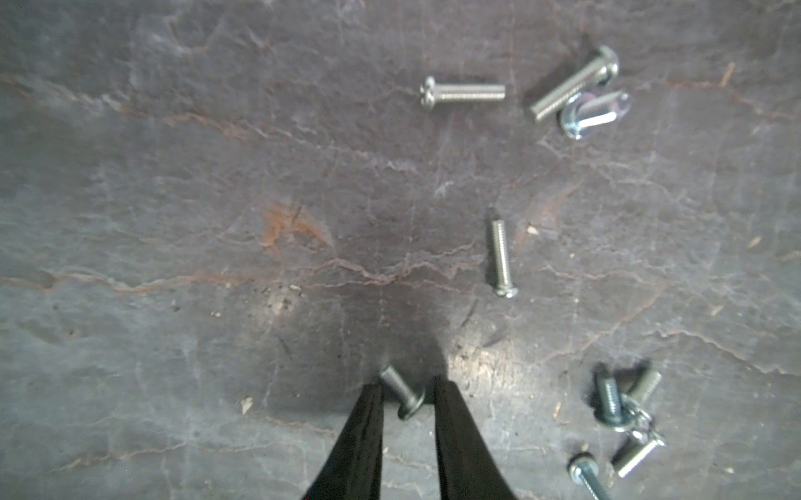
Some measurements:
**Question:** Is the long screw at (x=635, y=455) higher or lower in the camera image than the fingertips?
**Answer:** The long screw at (x=635, y=455) is lower in the camera image.

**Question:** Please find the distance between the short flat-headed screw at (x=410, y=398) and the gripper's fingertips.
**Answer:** 0.1in, roughly.

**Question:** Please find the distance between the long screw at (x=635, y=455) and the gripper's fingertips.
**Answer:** 3.7in, roughly.

